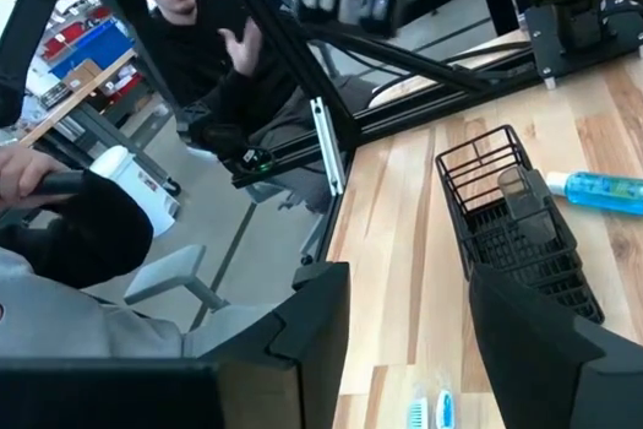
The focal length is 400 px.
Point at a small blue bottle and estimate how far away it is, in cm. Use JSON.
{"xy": [612, 193], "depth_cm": 35.1}
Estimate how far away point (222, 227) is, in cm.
255.5
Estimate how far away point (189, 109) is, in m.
0.694
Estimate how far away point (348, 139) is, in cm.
66.0
